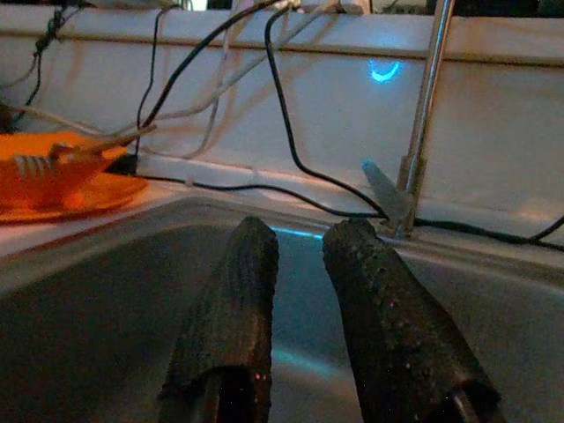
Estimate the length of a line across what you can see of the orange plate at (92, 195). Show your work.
Actual size ≈ 13.6 cm
Endpoints: (20, 222), (140, 179)
Apparent size = √((140 - 20)² + (222 - 179)²) = 127 px
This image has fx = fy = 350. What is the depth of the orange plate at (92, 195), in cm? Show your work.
Distance = focal length · actual size / apparent size = 350 · 13.6 / 127 = 37.5 cm
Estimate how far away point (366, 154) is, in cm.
42.8
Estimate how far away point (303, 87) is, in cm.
43.6
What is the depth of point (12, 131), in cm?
60.5
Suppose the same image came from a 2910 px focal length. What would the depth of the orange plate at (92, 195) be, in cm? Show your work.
Distance = focal length · actual size / apparent size = 2910 · 13.6 / 127 = 311.6 cm
